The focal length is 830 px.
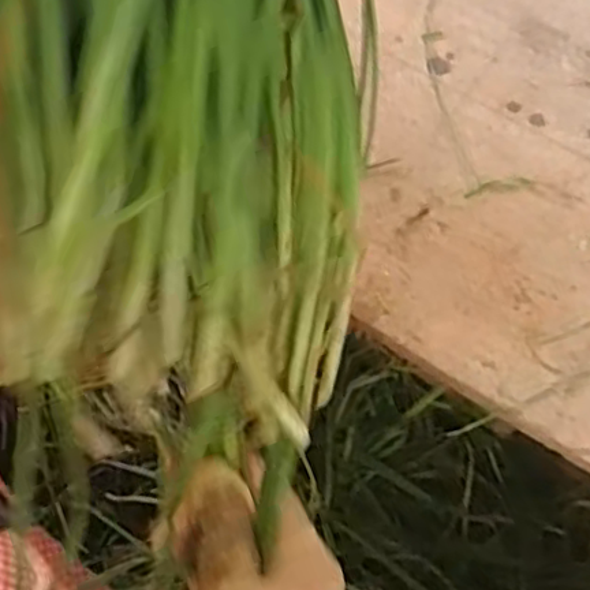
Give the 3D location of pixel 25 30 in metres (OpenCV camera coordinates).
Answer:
(-0.071, -0.070, 0.211)

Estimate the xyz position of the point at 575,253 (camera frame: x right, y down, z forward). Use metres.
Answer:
(0.181, -0.028, 0.569)

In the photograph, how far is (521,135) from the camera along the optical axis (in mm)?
614

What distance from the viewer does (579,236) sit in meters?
0.575

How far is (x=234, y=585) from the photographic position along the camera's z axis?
0.300m

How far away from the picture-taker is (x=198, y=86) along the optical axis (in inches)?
8.48

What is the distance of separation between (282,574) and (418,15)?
0.490 m

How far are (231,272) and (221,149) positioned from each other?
1.33 inches

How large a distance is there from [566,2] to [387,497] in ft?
1.384

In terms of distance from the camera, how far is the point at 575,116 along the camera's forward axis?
0.627 meters

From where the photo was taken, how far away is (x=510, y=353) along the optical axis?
1.730 ft

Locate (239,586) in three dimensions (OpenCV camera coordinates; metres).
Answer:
(-0.021, 0.103, 0.300)

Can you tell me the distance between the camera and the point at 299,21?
0.830ft

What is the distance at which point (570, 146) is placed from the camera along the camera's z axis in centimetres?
61.5

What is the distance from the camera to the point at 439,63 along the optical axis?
2.098 ft

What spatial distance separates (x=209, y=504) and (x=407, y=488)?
16.40 inches
